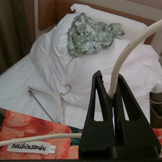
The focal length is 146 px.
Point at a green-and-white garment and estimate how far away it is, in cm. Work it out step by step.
Position in the image: (90, 36)
Edge pixels: (67, 31), (111, 44)
Size in pixels = sqrt((111 - 67)^2 + (44 - 31)^2) = 46 px
Physical size: about 31.1 cm
Distance from the camera = focal length * physical size / size in pixels = 146 * 31.1 / 46 = 98.7 cm
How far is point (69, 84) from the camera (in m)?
1.023
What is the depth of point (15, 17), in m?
1.735
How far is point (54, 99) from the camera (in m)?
1.039
